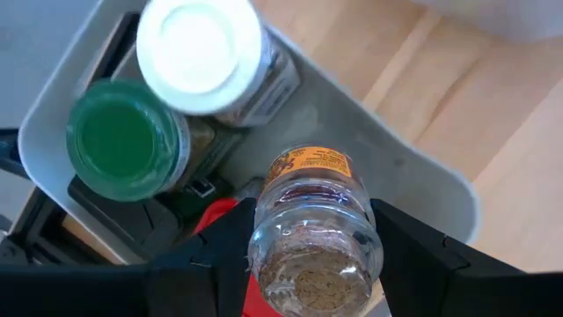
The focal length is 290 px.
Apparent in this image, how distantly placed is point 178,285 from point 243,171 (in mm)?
167

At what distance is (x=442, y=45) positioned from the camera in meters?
0.18

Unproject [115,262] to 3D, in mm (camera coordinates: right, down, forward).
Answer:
(-140, 84, 234)

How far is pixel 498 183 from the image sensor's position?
19.1 cm

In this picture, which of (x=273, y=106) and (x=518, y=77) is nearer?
(x=273, y=106)

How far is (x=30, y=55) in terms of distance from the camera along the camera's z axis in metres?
0.22

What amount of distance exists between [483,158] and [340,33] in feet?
0.42

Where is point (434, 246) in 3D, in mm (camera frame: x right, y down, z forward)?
(36, 21, 68)

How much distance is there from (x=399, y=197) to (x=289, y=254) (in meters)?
0.15

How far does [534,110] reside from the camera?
183 mm

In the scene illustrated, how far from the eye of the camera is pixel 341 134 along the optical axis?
19.9 cm

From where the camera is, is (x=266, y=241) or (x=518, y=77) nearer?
(x=266, y=241)

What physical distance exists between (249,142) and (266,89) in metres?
0.09

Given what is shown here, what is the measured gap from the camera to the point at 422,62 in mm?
188

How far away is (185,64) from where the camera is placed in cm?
9.5

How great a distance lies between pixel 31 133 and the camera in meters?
0.14

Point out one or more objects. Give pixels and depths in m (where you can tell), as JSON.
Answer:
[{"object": "clear spice jar", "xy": [309, 221]}, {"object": "clear bin", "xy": [413, 176]}, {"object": "white-capped jar", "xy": [197, 53], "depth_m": 0.094}, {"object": "green-capped jar", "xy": [123, 140], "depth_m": 0.104}]

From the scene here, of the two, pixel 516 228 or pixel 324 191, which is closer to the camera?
pixel 324 191
